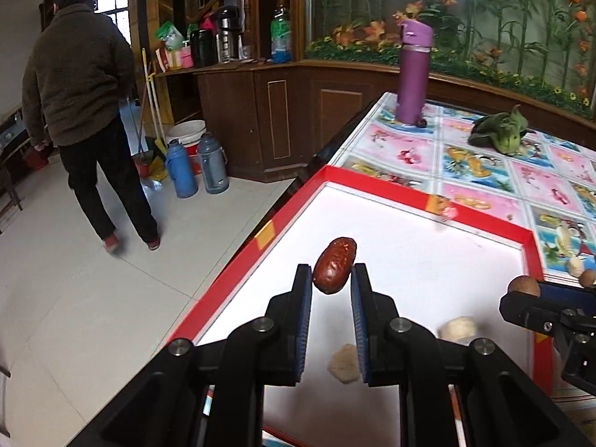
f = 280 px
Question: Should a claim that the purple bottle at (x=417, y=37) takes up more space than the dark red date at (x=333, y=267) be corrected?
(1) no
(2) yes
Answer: (1)

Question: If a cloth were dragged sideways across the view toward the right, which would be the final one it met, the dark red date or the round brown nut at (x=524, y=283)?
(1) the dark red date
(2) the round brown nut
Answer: (2)

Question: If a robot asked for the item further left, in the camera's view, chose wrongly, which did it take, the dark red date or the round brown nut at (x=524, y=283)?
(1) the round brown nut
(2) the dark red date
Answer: (1)

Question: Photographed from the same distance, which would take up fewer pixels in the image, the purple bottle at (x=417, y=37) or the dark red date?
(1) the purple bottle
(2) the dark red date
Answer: (2)

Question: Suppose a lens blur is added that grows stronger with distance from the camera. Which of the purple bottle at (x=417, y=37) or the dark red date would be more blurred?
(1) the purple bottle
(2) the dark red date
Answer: (1)

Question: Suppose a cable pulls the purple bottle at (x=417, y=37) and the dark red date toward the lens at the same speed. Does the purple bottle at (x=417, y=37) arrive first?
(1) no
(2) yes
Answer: (1)

